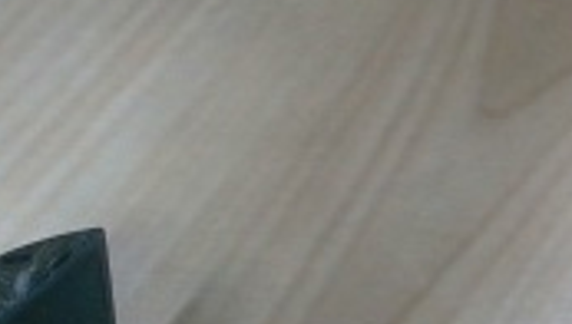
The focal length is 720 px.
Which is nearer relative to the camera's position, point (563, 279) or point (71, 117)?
point (563, 279)

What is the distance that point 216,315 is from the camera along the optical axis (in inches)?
4.09

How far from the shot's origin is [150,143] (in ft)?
0.394

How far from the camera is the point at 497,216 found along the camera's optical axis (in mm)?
105

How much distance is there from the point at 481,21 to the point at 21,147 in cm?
7.9

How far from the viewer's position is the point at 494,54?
0.392 feet

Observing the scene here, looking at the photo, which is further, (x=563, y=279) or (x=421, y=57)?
(x=421, y=57)

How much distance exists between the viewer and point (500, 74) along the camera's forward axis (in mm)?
117

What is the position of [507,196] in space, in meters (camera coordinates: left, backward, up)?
(-0.034, -0.106, -0.005)

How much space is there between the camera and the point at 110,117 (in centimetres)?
12.4

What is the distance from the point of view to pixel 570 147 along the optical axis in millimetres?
109

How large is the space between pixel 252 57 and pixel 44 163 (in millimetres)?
38

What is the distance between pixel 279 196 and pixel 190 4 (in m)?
0.042

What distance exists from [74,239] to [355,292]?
0.039 meters

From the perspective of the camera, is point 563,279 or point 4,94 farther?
point 4,94

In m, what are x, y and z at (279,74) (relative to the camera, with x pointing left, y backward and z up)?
(0.001, -0.123, 0.014)

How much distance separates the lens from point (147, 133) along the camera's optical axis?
4.77 inches

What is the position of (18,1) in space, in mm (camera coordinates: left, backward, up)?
(47, -139, 28)

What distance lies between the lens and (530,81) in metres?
0.116

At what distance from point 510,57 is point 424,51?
14mm
